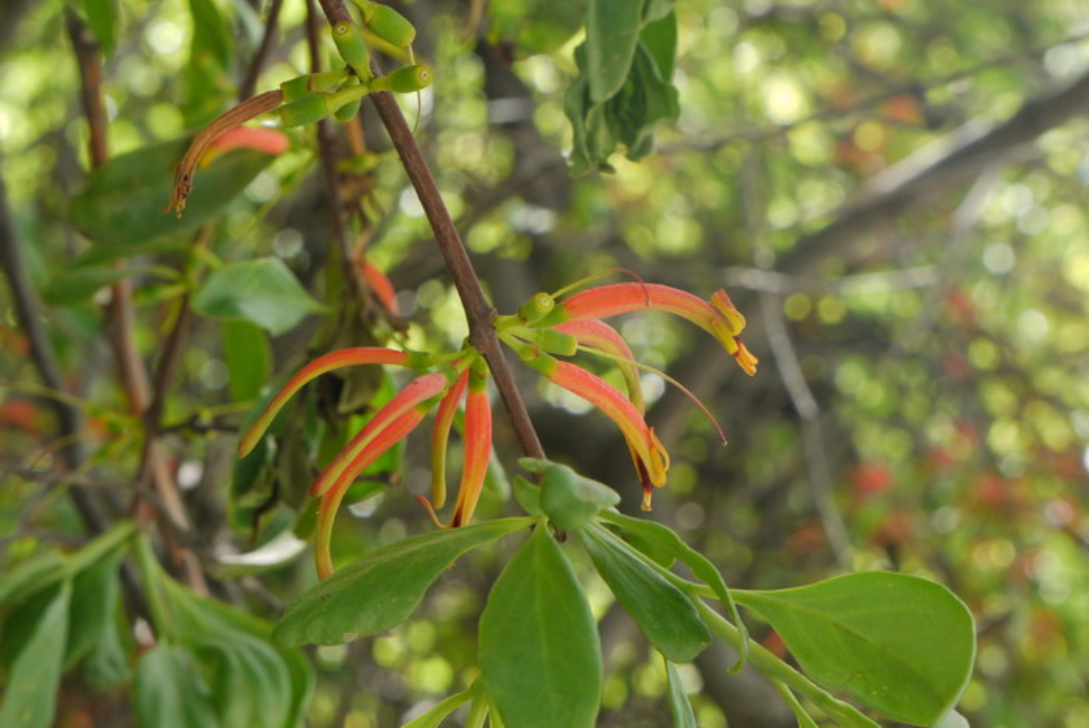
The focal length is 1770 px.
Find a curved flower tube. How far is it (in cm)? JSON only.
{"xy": [658, 301], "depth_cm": 31.5}
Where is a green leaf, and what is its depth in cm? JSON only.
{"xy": [381, 587], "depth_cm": 29.5}
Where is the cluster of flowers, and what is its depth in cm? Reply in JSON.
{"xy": [467, 385], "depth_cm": 30.9}
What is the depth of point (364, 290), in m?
0.39
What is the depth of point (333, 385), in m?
0.39
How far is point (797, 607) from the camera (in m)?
0.31
